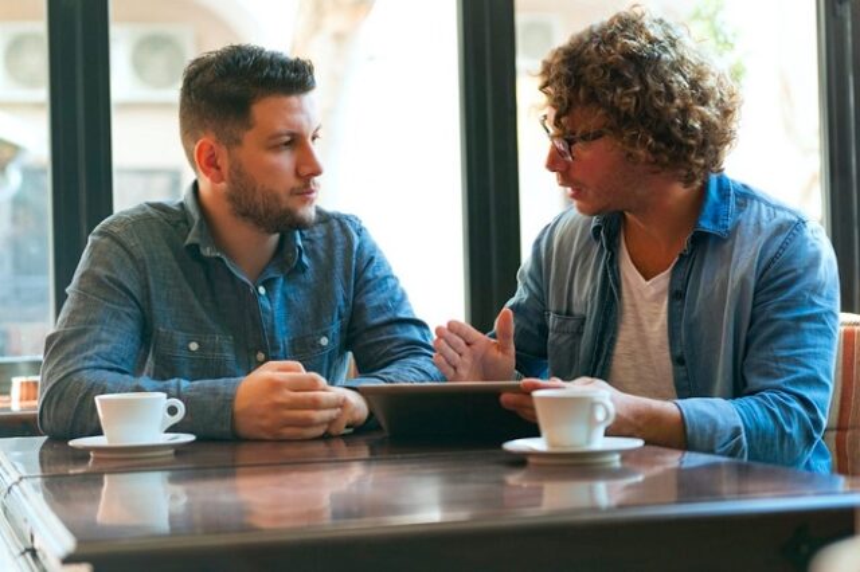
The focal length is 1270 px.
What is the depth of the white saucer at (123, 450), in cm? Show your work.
Opposite edges: (69, 446), (195, 440)
Physical size ≈ 15.4 cm
Size in pixels = sqrt((195 - 69)^2 + (446 - 440)^2) = 126 px
Depth = focal length * physical size / size in pixels = 1270 * 15.4 / 126 = 155.2 cm
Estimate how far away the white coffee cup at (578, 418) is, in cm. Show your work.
Opposite edges: (535, 415), (615, 415)
Physical size ≈ 8.3 cm
Size in pixels = 615 - 535 = 80 px
Depth = focal length * physical size / size in pixels = 1270 * 8.3 / 80 = 131.8 cm
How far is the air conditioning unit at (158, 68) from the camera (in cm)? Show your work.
Opposite edges: (110, 51), (195, 51)
Physical size ≈ 20.8 cm
Size in pixels = 195 - 110 = 85 px
Depth = focal length * physical size / size in pixels = 1270 * 20.8 / 85 = 310.8 cm
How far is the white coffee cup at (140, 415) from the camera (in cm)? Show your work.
Opposite edges: (98, 419), (185, 412)
Physical size ≈ 10.9 cm
Size in pixels = sqrt((185 - 98)^2 + (419 - 412)^2) = 87 px
Depth = focal length * physical size / size in pixels = 1270 * 10.9 / 87 = 159.1 cm
